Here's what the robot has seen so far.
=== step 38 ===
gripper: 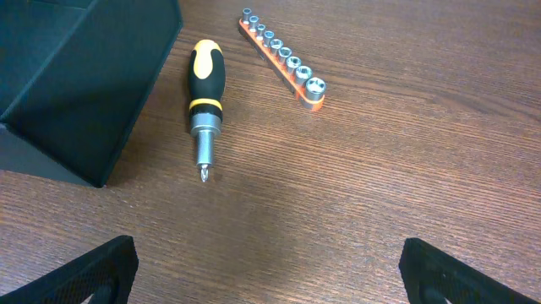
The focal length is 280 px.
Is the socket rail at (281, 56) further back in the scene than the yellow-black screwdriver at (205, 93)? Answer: yes
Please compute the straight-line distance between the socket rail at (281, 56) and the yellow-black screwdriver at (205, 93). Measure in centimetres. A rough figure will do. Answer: 8 cm
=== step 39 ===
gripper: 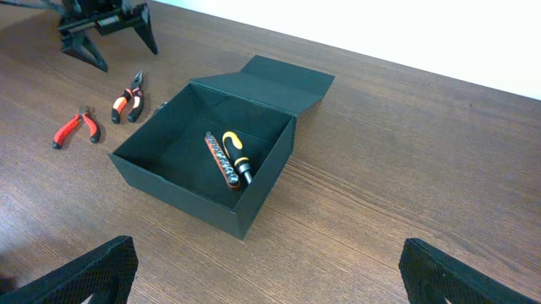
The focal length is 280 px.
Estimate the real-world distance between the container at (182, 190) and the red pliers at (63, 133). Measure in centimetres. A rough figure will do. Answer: 32 cm
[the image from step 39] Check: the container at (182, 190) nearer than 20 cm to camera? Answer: no
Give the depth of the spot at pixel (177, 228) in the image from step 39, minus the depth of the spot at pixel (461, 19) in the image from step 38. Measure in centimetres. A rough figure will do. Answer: 9 cm
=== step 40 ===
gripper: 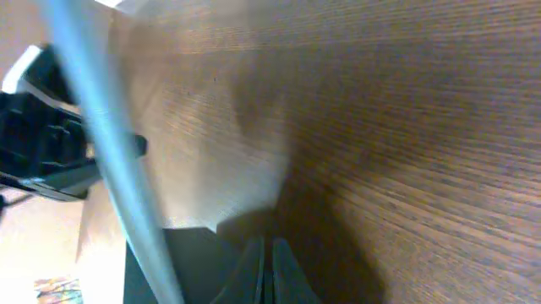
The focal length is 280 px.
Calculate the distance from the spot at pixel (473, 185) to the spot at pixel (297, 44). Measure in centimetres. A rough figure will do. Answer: 16 cm
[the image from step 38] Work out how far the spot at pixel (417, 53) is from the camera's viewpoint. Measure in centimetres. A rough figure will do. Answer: 27 cm
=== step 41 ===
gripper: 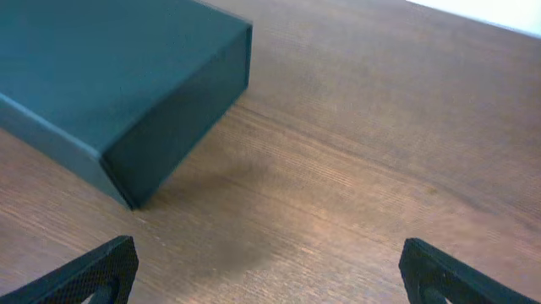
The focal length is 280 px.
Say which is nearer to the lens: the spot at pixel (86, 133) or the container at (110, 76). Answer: the spot at pixel (86, 133)
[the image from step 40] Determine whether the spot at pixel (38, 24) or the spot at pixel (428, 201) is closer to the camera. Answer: the spot at pixel (428, 201)
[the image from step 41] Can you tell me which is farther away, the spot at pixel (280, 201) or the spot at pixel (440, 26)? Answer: the spot at pixel (440, 26)
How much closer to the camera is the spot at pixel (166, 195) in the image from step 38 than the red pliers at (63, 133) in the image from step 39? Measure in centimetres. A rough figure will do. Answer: 30 cm
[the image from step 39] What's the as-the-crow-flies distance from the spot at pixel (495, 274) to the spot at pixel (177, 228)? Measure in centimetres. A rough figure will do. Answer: 42 cm
